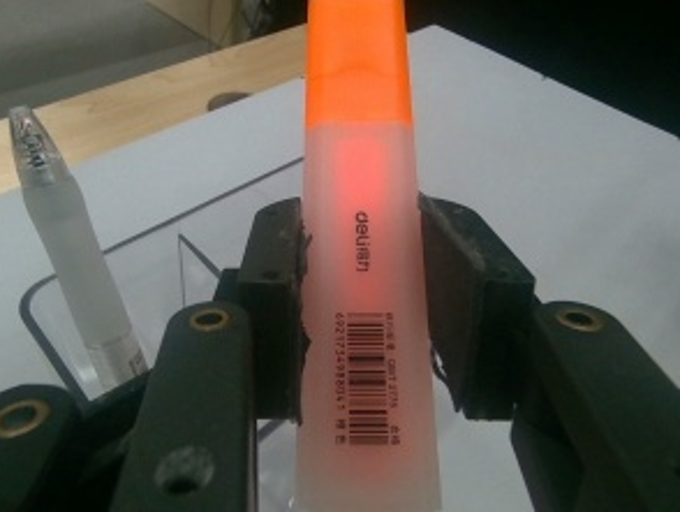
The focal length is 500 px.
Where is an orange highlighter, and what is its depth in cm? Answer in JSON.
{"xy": [357, 244], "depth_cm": 9.0}
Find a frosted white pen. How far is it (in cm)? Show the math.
Pixel: (68, 244)
Edges: (48, 254), (93, 237)
Size in the image = √((93 - 48)² + (254 - 237)²) = 48 px
True size ≈ 1.0 cm
Distance = focal length · true size / size in the image = 500 · 1.0 / 48 = 10.4 cm
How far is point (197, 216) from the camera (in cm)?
28.7
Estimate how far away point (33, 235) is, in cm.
25.8
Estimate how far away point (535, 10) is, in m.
0.892
